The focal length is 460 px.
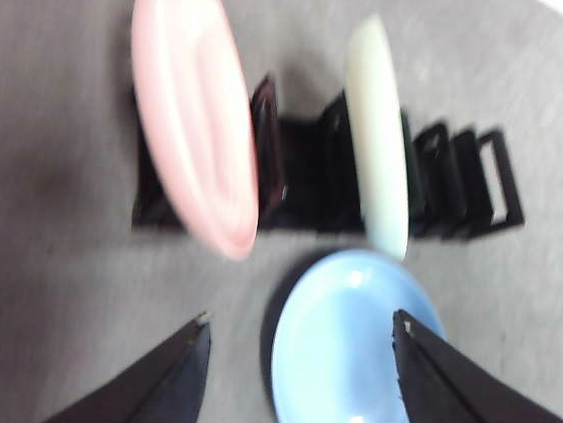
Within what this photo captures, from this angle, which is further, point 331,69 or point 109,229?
point 331,69

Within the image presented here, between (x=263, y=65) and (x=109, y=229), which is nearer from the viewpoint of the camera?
(x=109, y=229)

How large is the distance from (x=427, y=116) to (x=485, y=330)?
0.906 ft

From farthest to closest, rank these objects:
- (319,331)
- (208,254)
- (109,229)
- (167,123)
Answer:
1. (319,331)
2. (208,254)
3. (109,229)
4. (167,123)

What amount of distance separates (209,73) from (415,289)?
11.46 inches

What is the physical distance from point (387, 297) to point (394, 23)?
1.252ft

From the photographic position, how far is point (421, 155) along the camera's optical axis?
1.588ft

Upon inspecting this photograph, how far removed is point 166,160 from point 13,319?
0.163 m

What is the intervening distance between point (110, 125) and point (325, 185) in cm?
20.0

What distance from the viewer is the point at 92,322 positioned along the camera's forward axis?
326 mm

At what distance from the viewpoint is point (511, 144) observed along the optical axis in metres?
0.677

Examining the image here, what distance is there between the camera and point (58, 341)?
312mm

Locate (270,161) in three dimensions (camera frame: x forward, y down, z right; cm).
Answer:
(37.5, -4.1, -0.9)

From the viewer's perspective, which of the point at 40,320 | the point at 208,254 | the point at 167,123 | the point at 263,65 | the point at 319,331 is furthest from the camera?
the point at 263,65

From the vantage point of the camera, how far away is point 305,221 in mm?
423

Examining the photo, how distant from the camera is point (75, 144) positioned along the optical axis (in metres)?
0.359

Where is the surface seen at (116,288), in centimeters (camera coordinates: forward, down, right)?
(34.1, 5.6, -12.0)

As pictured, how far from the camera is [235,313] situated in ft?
1.251

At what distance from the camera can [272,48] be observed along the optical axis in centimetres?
49.6

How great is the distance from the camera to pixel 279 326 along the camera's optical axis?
38.2 centimetres

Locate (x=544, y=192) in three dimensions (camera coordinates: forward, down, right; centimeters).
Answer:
(68.1, -2.8, 39.8)

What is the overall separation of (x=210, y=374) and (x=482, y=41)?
66.1cm

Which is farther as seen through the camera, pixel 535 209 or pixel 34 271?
pixel 535 209
